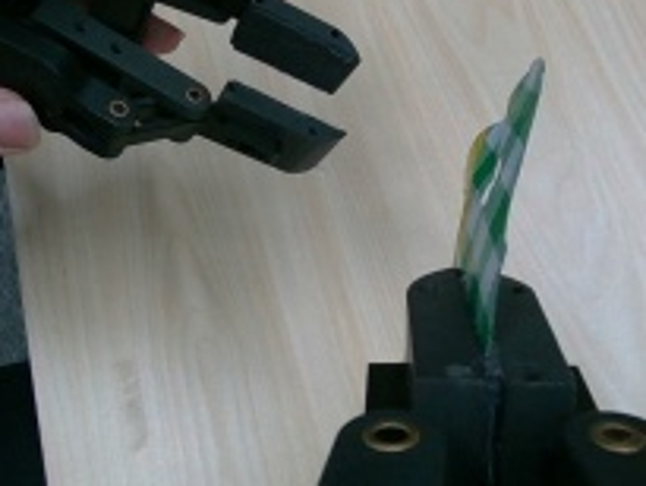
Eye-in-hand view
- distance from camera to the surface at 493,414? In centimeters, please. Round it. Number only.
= 8
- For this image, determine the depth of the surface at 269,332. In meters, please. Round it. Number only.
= 0.29
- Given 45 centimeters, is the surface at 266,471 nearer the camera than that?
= yes
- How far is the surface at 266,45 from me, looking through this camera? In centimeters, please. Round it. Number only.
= 24
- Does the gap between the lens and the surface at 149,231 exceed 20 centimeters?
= yes
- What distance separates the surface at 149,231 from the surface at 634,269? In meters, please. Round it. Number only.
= 0.22
